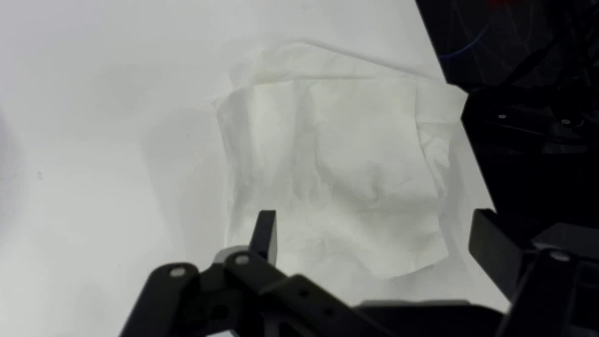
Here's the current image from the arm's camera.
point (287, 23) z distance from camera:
19.6 cm
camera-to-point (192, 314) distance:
10.7 cm
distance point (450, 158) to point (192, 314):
17.0 cm
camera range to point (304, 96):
19.8 cm
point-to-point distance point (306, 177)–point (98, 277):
11.6 cm
